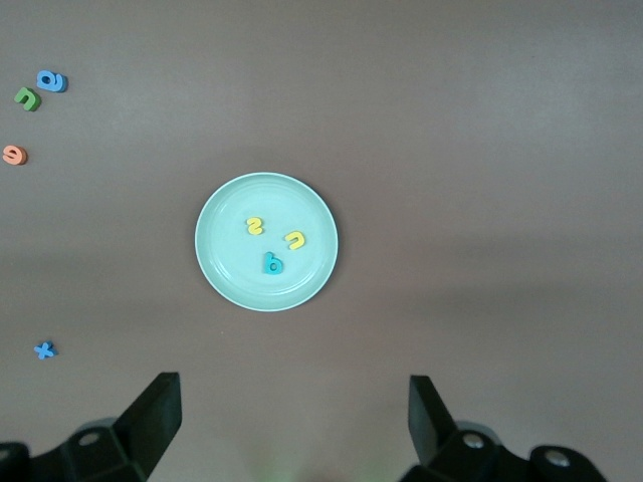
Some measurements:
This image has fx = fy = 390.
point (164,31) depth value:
0.506 m
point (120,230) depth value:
0.564 m
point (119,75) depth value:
0.518 m
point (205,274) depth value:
0.551 m
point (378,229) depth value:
0.560 m
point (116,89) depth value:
0.522 m
